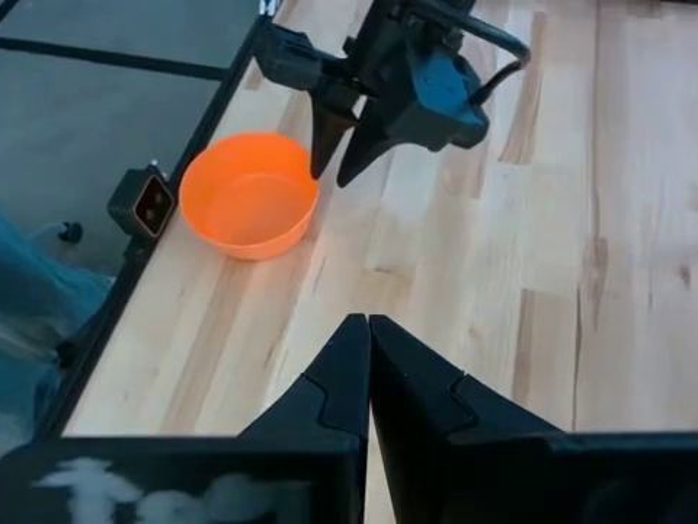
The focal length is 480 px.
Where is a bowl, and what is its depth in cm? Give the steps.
Pixel: (247, 192)
Edge pixels: (179, 196), (317, 196)
Size in the image = 317 - 179 = 138 px
True size ~ 11.8 cm
Distance = focal length * true size / size in the image = 480 * 11.8 / 138 = 41.0 cm
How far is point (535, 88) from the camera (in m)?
0.50
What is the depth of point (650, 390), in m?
0.34
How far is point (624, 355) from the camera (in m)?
0.36
